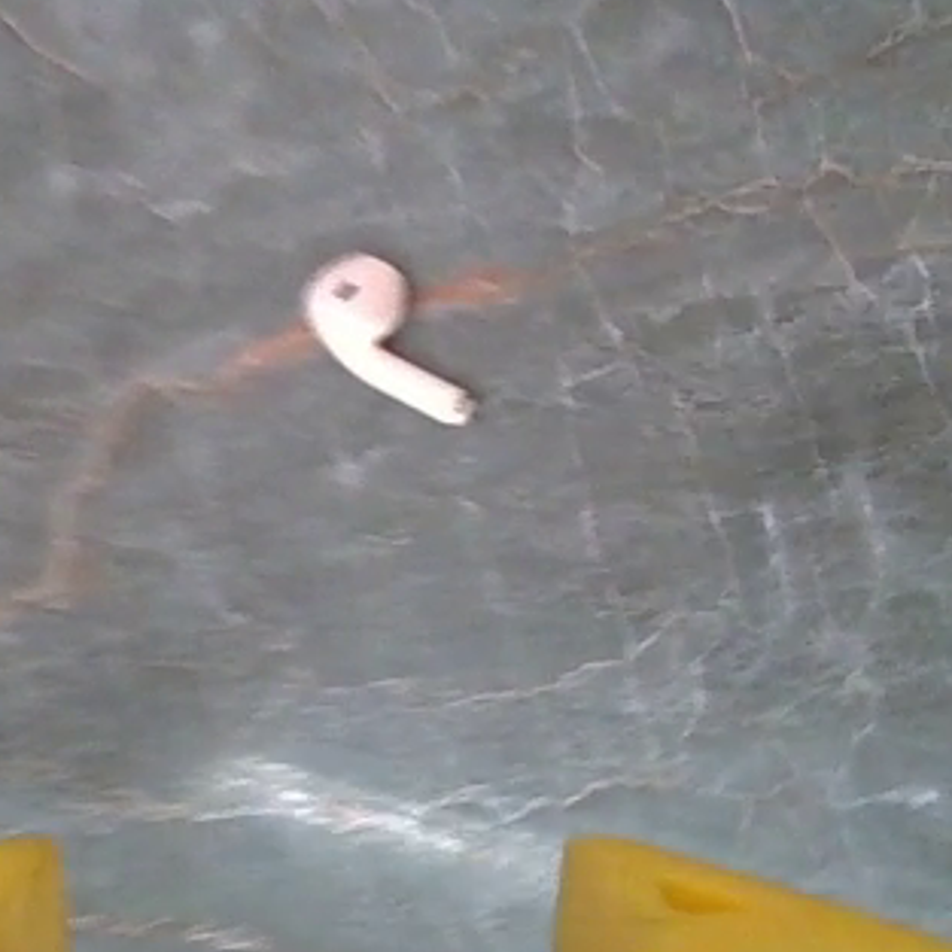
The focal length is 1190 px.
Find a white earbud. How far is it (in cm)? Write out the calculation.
Position in the image: (381, 330)
Opposite edges: (336, 264), (418, 413)
Apparent span = √((418 - 336)² + (413 - 264)²) = 170 px
True span ≈ 2.8 cm
Distance = focal length × true span / apparent span = 1190 × 2.8 / 170 = 19.6 cm
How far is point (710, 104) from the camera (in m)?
0.178
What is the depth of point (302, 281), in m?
0.206
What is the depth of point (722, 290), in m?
0.178
